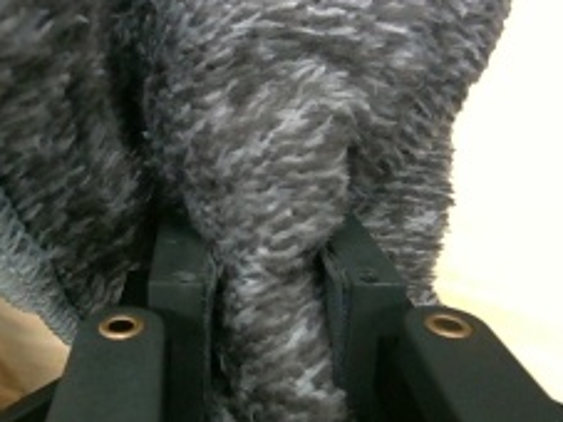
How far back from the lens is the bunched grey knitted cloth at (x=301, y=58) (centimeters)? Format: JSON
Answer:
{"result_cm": 7.6}
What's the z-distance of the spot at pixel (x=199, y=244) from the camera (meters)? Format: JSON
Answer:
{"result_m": 0.081}
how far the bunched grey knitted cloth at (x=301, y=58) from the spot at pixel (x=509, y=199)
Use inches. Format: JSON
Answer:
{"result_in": 4.8}
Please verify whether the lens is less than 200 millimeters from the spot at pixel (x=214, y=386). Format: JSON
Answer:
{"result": true}
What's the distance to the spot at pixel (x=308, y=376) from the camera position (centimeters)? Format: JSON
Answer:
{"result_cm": 7.8}
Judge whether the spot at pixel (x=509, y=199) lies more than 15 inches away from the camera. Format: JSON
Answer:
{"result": false}
